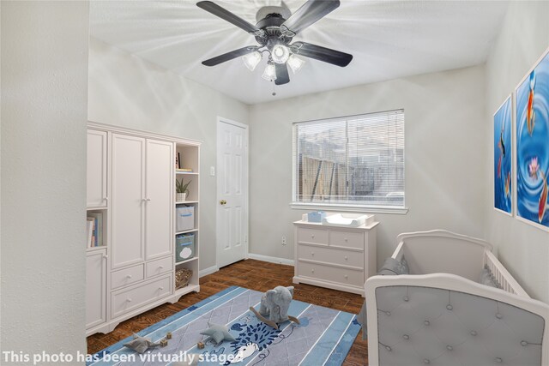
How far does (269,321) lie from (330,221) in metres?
1.44

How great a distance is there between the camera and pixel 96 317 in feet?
7.29

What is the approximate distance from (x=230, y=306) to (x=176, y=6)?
258cm

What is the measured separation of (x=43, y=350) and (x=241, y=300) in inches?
94.5

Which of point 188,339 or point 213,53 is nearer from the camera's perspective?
point 188,339

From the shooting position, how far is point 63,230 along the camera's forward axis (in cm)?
69

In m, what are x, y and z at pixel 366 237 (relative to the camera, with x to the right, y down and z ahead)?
(0.99, 0.58, 3.05)

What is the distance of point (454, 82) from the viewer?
3080mm

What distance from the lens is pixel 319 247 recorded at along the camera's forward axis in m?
3.32

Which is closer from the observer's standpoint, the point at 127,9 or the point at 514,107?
the point at 514,107

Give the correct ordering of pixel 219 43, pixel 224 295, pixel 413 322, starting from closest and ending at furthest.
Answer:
1. pixel 413 322
2. pixel 219 43
3. pixel 224 295

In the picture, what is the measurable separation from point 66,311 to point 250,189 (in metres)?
3.80

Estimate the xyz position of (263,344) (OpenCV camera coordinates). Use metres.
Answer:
(-0.08, 1.21, 2.12)

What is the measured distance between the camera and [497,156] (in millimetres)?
2119

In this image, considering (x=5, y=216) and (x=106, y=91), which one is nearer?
(x=5, y=216)

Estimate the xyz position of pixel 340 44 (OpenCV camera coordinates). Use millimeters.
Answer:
(589, -1248, 2537)

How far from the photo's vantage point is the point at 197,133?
141 inches

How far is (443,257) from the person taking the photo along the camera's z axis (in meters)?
2.49

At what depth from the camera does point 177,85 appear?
3.32m

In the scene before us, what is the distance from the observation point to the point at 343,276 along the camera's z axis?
10.4 ft

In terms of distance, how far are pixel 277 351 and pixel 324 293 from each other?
1190 millimetres

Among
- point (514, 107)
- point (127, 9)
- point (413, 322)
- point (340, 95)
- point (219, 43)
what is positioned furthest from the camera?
point (340, 95)

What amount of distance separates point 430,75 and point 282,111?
6.33 feet
